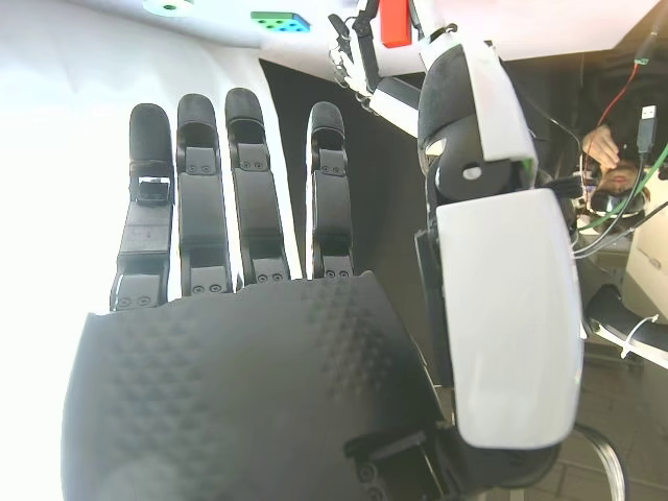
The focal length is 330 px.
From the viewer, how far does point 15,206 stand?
33.4cm

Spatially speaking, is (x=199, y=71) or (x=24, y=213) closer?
(x=24, y=213)

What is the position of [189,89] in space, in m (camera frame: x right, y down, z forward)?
(-0.212, -0.261, 0.472)

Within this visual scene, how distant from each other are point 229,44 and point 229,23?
0.296ft

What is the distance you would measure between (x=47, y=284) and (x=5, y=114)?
0.185 metres

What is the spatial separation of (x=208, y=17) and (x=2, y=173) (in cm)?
32.6

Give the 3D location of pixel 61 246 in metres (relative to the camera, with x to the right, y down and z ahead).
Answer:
(-0.312, -0.025, 0.365)

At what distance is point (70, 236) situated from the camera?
14.57 inches

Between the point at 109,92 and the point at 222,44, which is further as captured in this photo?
the point at 222,44

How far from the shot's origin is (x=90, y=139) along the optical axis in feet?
1.241

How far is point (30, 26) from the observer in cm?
34.5

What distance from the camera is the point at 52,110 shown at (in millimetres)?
353

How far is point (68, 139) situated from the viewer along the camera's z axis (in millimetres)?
363

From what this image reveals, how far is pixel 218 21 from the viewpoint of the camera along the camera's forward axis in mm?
459

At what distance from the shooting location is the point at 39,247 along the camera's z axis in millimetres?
351

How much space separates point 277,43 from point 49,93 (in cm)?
35.9

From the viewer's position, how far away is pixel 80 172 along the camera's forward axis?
0.374 m

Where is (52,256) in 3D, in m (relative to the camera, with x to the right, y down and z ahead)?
(-0.319, -0.014, 0.360)

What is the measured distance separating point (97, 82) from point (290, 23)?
10.34 inches

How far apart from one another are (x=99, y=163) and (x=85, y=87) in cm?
9.1
